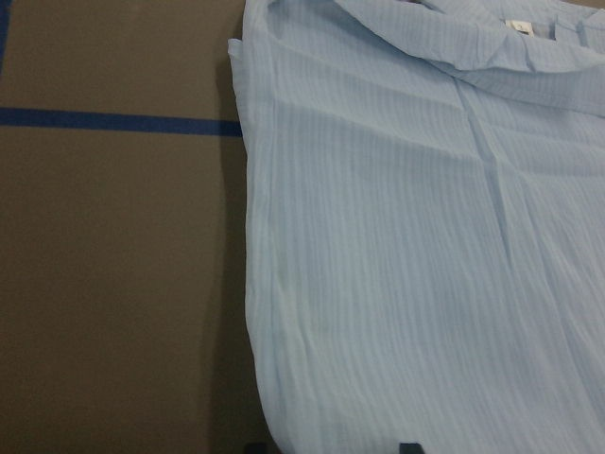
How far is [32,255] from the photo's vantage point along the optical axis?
17.3 cm

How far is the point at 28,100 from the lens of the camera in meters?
0.202

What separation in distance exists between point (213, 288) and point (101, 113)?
102 mm

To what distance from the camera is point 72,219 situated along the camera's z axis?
18.4 centimetres

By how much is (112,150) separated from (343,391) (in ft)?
0.485

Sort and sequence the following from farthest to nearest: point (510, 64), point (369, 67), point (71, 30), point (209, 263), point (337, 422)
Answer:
point (510, 64)
point (369, 67)
point (71, 30)
point (209, 263)
point (337, 422)

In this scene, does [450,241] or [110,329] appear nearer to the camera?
[110,329]

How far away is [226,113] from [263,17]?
0.078 metres

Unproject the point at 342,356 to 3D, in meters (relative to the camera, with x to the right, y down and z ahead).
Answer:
(0.017, 0.053, 0.185)

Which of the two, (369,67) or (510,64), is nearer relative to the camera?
(369,67)

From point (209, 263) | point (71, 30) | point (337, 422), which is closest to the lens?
point (337, 422)

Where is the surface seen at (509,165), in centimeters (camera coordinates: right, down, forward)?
(13.0, -4.1, 27.7)

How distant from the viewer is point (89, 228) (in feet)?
0.605

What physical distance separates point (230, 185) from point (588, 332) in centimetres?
20.6

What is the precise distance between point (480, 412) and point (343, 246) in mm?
96

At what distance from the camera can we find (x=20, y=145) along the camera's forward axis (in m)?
0.191

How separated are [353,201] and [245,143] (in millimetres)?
63

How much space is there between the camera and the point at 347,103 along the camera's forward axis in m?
0.255

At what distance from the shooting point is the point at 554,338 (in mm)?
227

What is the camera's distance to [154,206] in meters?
0.197

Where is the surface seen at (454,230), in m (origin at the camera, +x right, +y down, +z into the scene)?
(0.082, 0.000, 0.239)

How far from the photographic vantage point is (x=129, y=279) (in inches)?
7.09

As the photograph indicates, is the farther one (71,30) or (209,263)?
(71,30)
